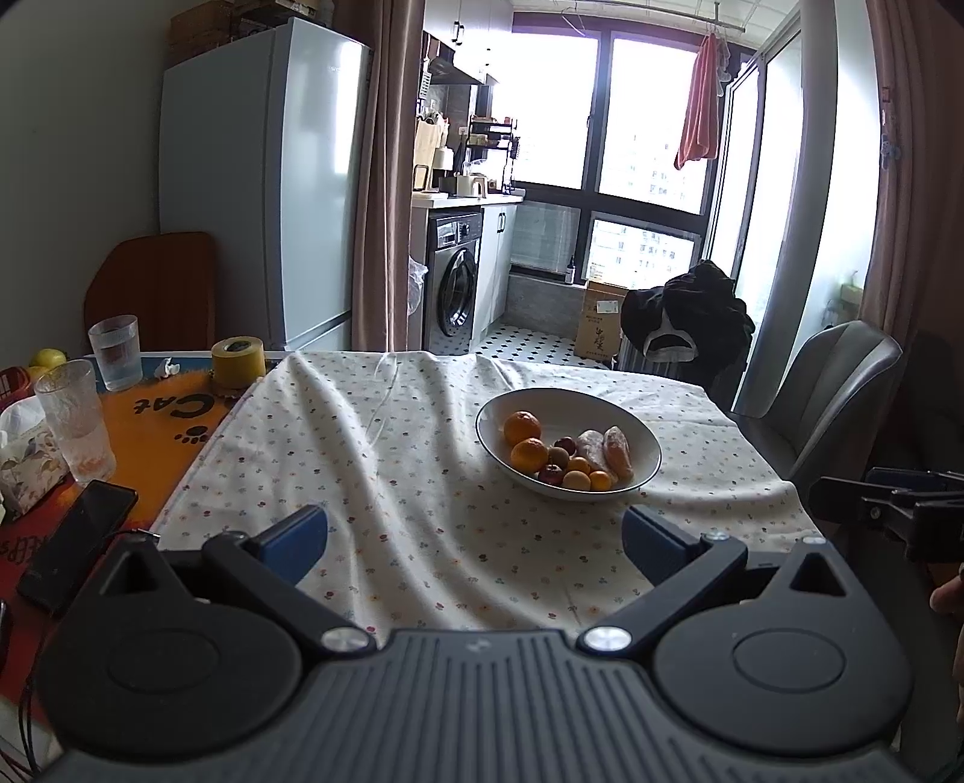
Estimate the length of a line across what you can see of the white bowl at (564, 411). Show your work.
Physical size ≈ 20.4 cm
Opposite edges: (476, 417), (655, 472)
Size in the image = √((655 − 476)² + (472 − 417)²) = 187 px
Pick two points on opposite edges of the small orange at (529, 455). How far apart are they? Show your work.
Physical size ≈ 3.7 cm
Opposite edges: (516, 469), (542, 443)
Size in the image = √((542 − 516)² + (469 − 443)²) = 37 px
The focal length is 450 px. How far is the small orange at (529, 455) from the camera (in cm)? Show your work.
Distance from the camera = focal length × physical size ÷ size in the image = 450 × 3.7 ÷ 37 = 45.0 cm
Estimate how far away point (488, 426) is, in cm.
49.9
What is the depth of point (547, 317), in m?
3.008
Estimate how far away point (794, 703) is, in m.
0.037
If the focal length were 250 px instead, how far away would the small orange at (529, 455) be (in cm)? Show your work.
Distance from the camera = focal length × physical size ÷ size in the image = 250 × 3.7 ÷ 37 = 25.0 cm
